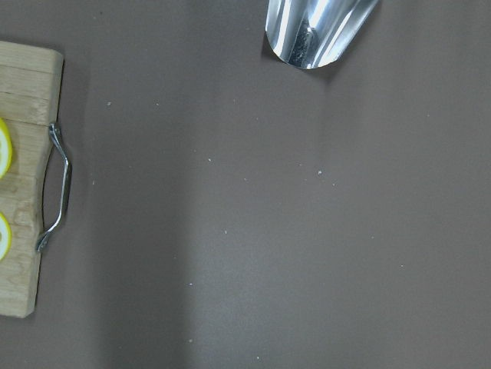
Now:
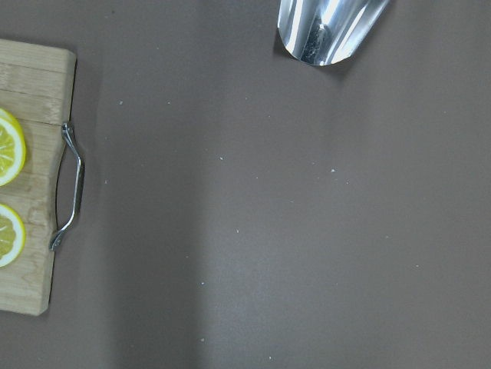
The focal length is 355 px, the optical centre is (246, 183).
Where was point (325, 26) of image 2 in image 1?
[313, 30]
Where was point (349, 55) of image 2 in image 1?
[335, 59]
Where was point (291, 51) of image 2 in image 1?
[279, 54]
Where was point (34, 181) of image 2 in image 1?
[21, 181]
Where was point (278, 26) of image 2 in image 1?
[265, 29]
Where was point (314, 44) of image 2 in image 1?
[301, 48]
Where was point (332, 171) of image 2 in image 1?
[319, 172]
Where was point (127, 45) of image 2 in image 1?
[115, 46]
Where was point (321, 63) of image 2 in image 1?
[308, 66]
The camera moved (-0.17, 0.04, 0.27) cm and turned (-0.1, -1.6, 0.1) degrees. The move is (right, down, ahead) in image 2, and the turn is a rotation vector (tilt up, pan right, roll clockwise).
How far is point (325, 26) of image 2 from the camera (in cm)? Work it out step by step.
In image 1: (313, 30)
Lens distortion: small
Corrected for the turn = (313, 30) rotated by (0.1, 1.6, -0.1) degrees = (323, 28)
Shift in x = 323 - 325 = -2 px, too small to triangulate
Depth by eye ≈ 29.6 cm
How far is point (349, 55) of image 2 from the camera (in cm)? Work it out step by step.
In image 1: (335, 59)
Lens distortion: small
Corrected for the turn = (335, 59) rotated by (0.1, 1.6, -0.1) degrees = (345, 57)
Shift in x = 345 - 349 = -4 px, too small to triangulate
Depth by eye ≈ 30.2 cm
